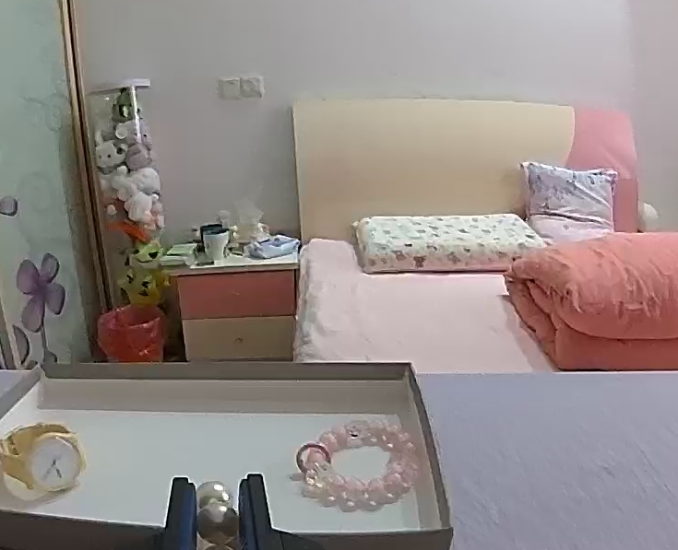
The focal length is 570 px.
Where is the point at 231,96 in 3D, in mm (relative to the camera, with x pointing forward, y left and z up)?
(2207, 405, 731)

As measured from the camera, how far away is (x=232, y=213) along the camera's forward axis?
2.313m

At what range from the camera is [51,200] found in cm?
189.7

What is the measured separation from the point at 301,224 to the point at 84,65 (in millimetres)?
1143

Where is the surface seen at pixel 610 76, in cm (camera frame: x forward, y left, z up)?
(221.5, -122.8, 89.4)

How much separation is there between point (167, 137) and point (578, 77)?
1.771 m

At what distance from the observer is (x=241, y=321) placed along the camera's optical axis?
206.2 centimetres

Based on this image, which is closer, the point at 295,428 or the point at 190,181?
the point at 295,428

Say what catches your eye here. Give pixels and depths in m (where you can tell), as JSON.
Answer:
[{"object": "tray", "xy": [135, 462], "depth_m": 0.367}, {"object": "bed", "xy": [419, 314], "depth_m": 1.530}, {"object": "pink bead bracelet", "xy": [358, 465]}, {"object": "yellow watch", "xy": [41, 461], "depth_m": 0.313}]

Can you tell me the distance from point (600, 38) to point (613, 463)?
2374mm

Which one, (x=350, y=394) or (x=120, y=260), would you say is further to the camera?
(x=120, y=260)

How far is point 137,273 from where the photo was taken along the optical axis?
7.019 ft

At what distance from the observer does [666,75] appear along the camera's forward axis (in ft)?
7.261

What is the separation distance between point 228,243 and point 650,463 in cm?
193.6

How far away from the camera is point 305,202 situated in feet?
7.361

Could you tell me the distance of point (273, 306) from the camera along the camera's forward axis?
204.7 centimetres

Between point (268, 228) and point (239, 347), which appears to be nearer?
point (239, 347)

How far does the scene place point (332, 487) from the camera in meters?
0.337
